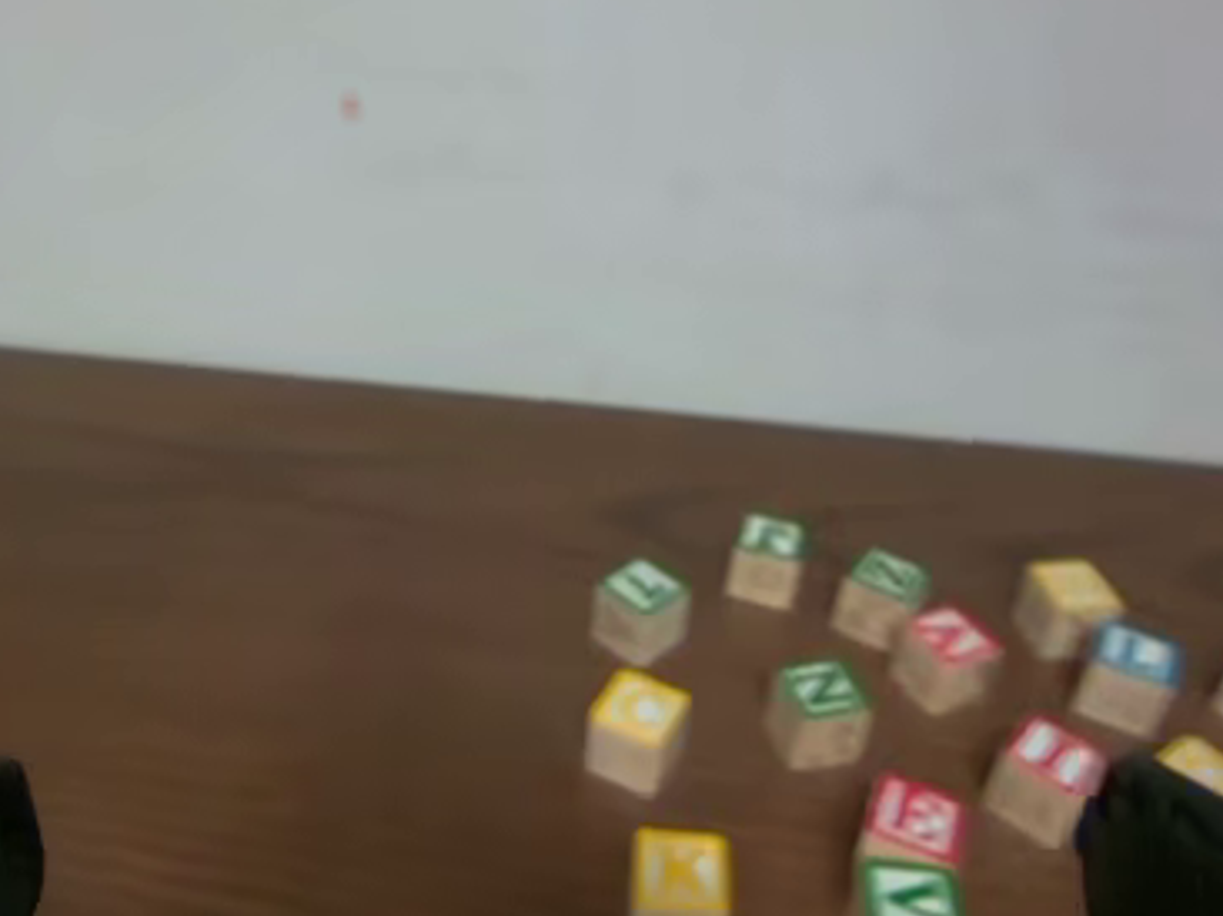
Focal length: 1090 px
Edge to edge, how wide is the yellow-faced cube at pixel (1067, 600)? roughly 1.7 inches
